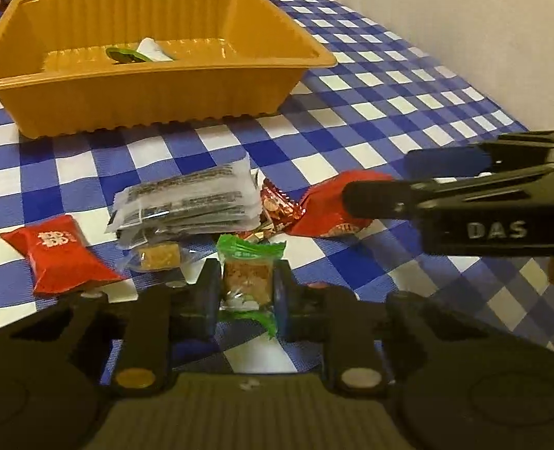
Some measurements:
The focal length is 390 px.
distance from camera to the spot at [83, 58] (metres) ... 0.334
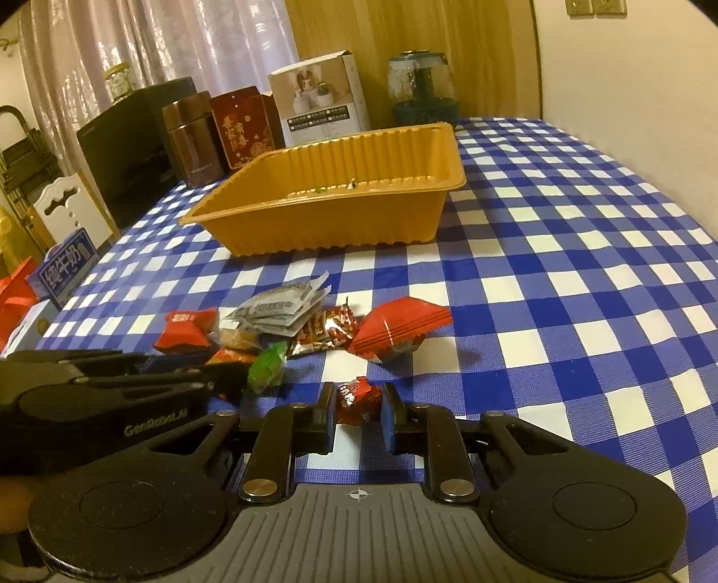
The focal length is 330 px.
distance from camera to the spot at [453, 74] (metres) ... 0.548
